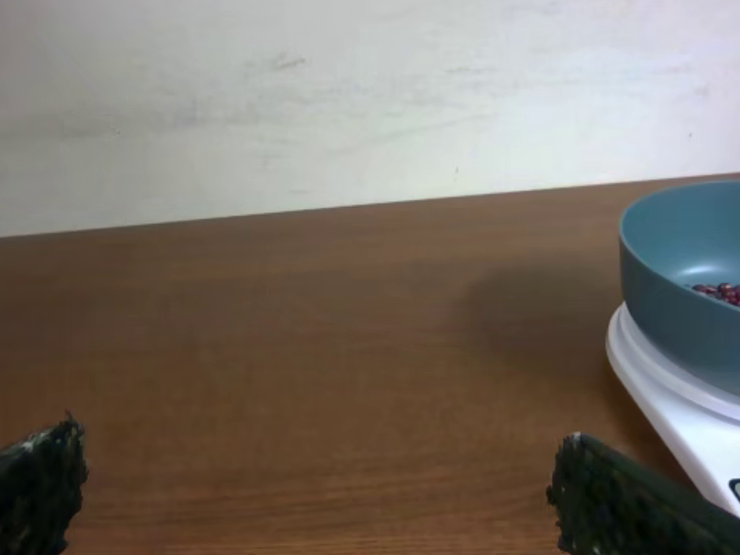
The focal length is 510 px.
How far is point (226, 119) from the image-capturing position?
56.0cm

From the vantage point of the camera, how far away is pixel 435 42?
1.761 ft

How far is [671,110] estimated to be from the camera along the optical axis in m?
0.59

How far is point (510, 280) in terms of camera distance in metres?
0.46

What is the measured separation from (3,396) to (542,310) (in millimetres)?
417

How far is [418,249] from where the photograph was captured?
1.687ft

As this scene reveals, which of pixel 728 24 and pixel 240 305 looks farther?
pixel 728 24

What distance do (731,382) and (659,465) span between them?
58 mm

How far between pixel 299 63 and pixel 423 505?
17.76 inches

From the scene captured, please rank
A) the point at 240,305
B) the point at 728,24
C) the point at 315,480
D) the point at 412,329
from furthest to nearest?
the point at 728,24, the point at 240,305, the point at 412,329, the point at 315,480

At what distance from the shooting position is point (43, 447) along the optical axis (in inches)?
3.09

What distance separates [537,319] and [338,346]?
156 millimetres

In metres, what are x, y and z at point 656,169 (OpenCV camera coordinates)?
(0.336, -0.128, 0.625)

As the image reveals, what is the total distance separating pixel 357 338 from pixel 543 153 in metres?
0.35

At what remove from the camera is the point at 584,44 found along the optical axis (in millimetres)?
549

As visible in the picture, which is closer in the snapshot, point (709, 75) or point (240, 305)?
point (240, 305)

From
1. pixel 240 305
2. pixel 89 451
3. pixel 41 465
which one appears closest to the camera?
pixel 41 465

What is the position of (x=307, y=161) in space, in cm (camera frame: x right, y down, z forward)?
(-7.4, -13.6, 59.2)

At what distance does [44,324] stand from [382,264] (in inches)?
12.34

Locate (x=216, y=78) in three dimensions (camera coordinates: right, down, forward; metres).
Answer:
(-0.167, -0.216, 0.538)

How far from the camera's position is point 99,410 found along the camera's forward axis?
0.34 metres

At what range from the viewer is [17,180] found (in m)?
0.58
